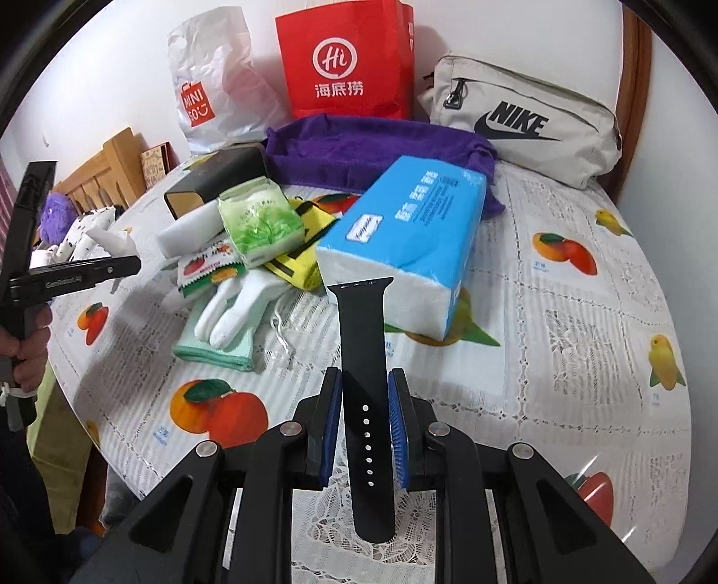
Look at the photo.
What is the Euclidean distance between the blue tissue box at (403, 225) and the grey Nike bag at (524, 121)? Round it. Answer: Approximately 14 in
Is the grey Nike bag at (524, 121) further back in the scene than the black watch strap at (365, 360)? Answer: Yes
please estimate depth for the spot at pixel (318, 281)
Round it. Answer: Approximately 8 in
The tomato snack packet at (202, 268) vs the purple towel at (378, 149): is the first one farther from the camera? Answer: No
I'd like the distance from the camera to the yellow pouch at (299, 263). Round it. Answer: Approximately 8 in
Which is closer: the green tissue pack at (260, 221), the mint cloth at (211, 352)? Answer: The mint cloth
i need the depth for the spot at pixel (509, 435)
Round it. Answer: Approximately 5 in
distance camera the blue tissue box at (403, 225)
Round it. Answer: Approximately 7 in
